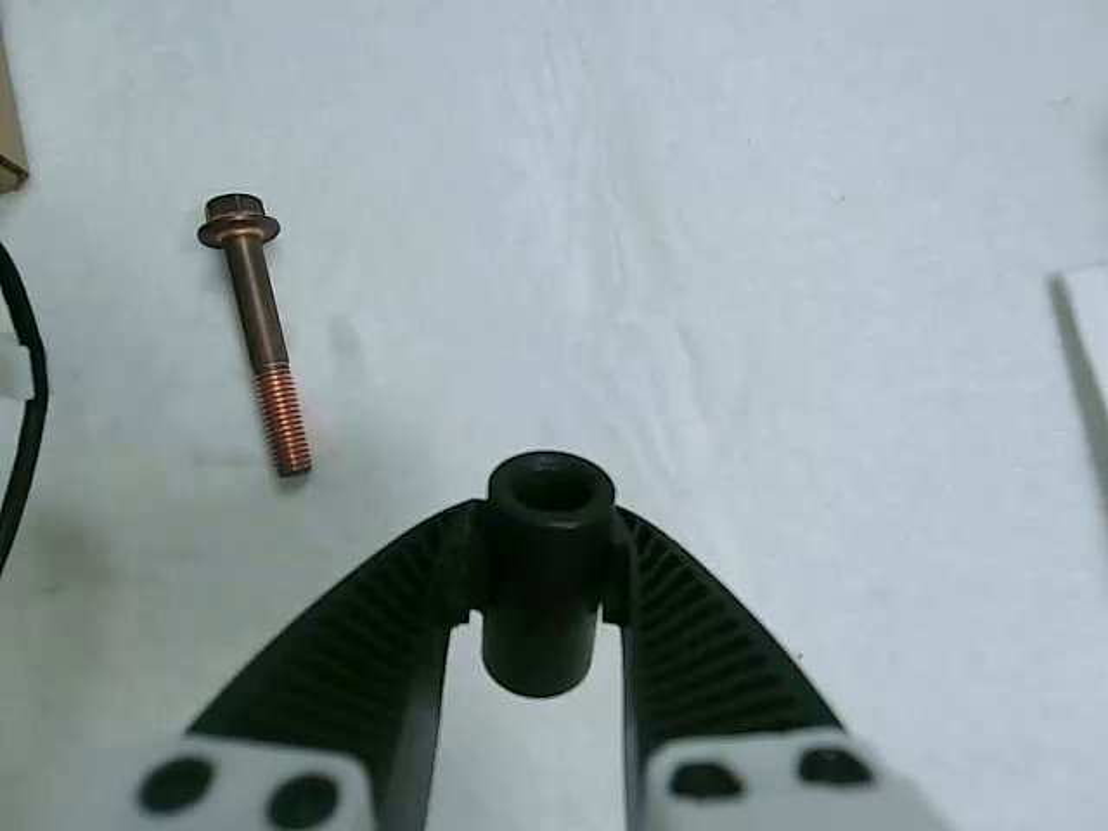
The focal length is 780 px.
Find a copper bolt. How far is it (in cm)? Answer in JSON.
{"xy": [236, 225], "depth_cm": 19.5}
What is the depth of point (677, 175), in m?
0.204
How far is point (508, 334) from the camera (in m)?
0.202
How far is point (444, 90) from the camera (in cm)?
20.9
